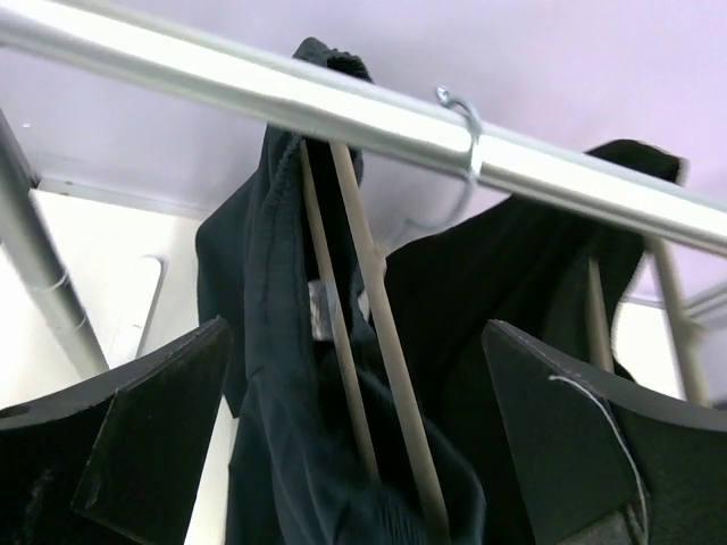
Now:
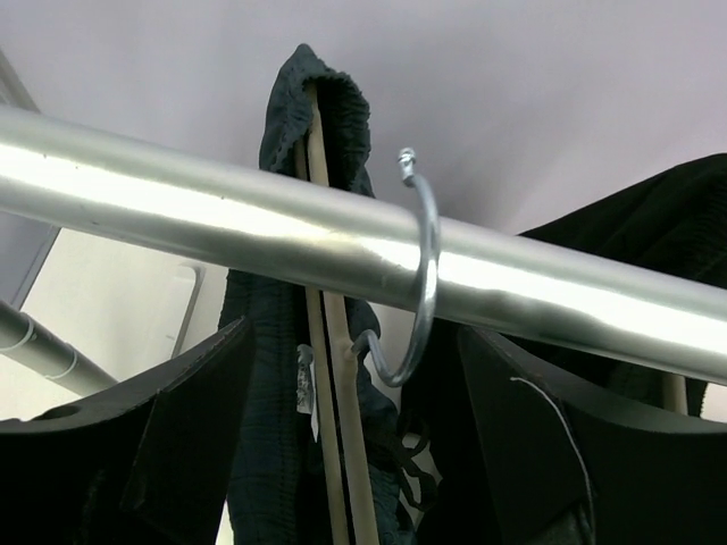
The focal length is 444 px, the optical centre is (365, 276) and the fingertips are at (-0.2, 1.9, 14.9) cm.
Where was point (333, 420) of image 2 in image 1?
[347, 336]
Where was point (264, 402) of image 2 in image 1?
[283, 328]
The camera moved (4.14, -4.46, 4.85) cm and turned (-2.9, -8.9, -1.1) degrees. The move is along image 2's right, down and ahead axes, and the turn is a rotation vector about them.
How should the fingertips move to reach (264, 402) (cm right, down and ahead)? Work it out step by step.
In image 1: (283, 328)
Lens distortion: small
Without the rotation = (283, 328) rotated by (2.9, 8.9, 1.1) degrees = (352, 304)
Parallax in y = 304 - 402 = -98 px
Pixels from centre = 304 - 276 = 28 px
Depth = (focal length · move down - pixels from centre · move ahead) / parallax = (444 · (-4.46) - 28 · 4.85) / (-98) = (-1980.24 - 135.8) / (-98) = -2116.04 / (-98) = 21.6 cm
Right of the camera = (x - centre x) · depth / focal length = (264 - 365) · 21.6 / 444 = -4.9 cm
Down from the camera = (y - centre y) · depth / focal length = (402 - 276) · 21.6 / 444 = 6.1 cm
Offset = (right, down, depth) - fingertips = (-4.9, 6.1, 21.6) - (-0.2, 1.9, 14.9) = (-4.7, 4.2, 6.7) cm
Would closing now pinch that exact spot? no
